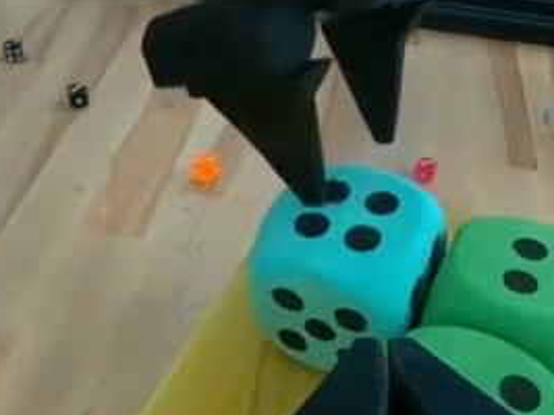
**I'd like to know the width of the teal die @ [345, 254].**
0.082 m

